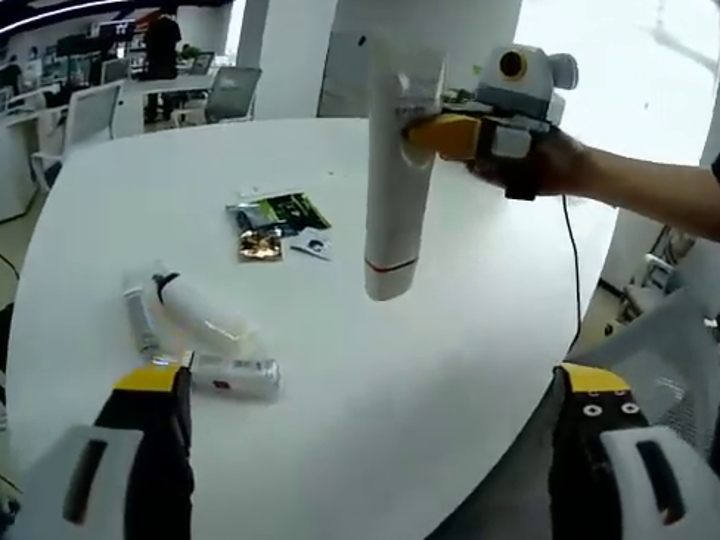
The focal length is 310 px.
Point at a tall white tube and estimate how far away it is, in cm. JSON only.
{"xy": [406, 74], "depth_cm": 16.1}
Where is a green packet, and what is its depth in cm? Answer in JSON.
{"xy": [288, 214], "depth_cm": 52.3}
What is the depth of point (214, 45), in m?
4.352
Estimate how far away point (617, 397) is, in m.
0.065
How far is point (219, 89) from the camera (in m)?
1.941
